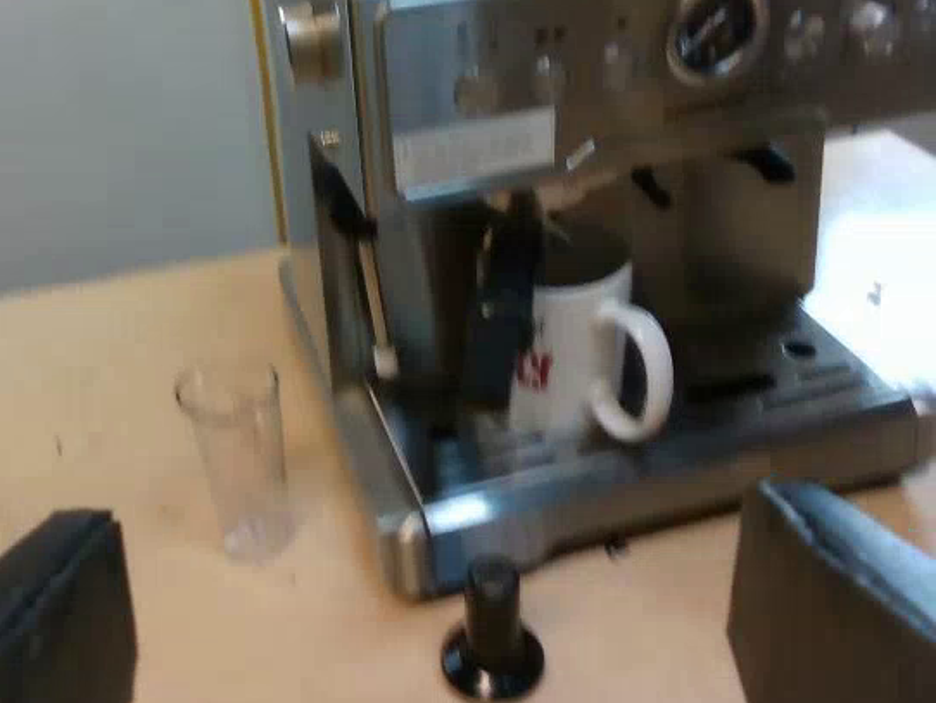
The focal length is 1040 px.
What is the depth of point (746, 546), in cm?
11.6
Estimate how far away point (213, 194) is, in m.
1.299
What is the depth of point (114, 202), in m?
1.265
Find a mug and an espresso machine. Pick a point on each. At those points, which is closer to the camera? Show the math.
Mug: pixel (565, 387), depth ≈ 54.2 cm
Espresso machine: pixel (643, 64), depth ≈ 42.5 cm
Comparison: 42.5 < 54.2
Answer: espresso machine
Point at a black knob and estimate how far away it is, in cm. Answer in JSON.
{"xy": [493, 660], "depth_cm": 48.3}
